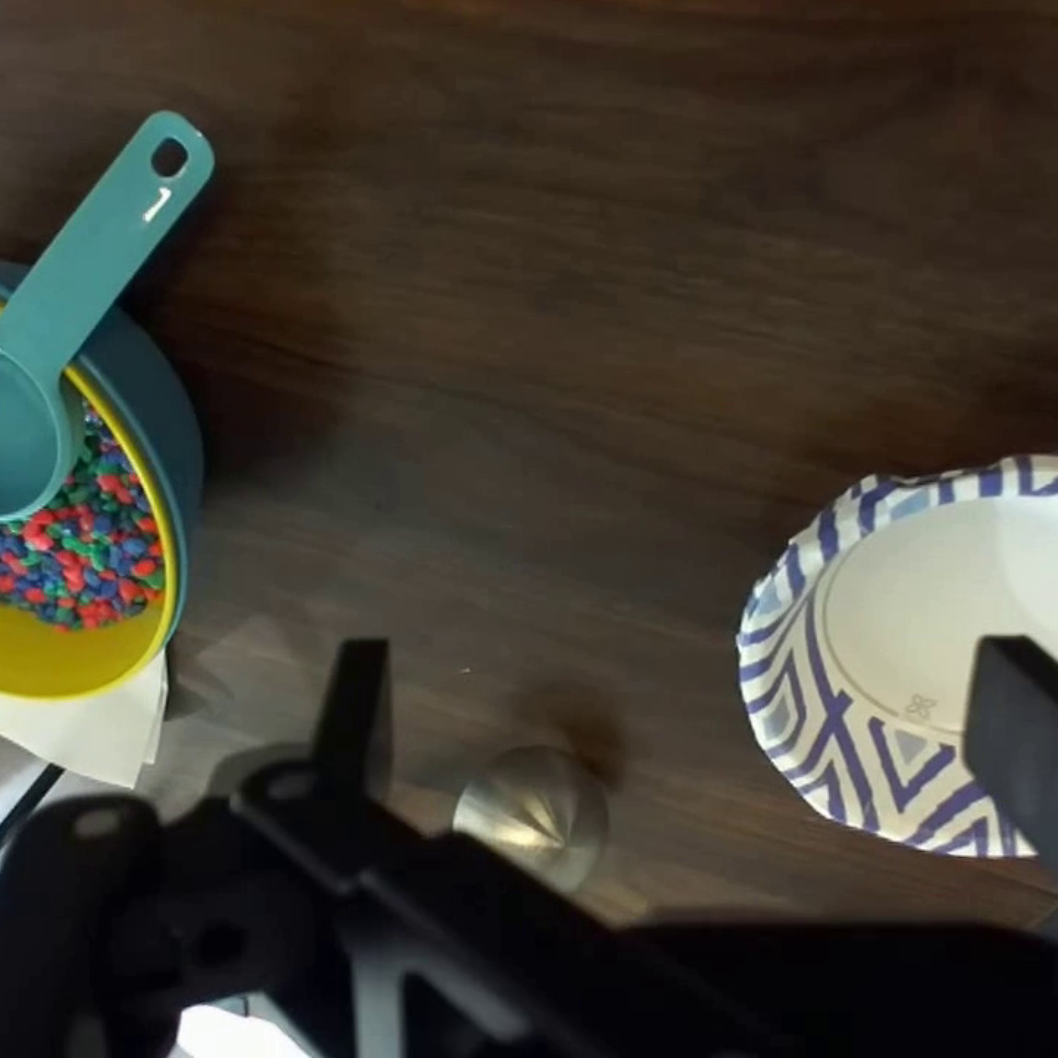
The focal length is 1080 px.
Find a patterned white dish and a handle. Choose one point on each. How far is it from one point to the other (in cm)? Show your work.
Patterned white dish: at (1046, 548), depth ≈ 32.6 cm
Handle: at (132, 207), depth ≈ 29.8 cm
Difference in the image plane ≈ 28.4 cm
Depth difference = 32.6 - 29.8 = 2.8 cm
Distance = √(difference in the image plane² + depth difference²) = √(28.4² + 2.8²) = 28.5 cm
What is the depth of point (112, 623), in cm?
40.8
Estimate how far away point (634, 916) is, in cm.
48.7
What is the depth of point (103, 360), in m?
0.331
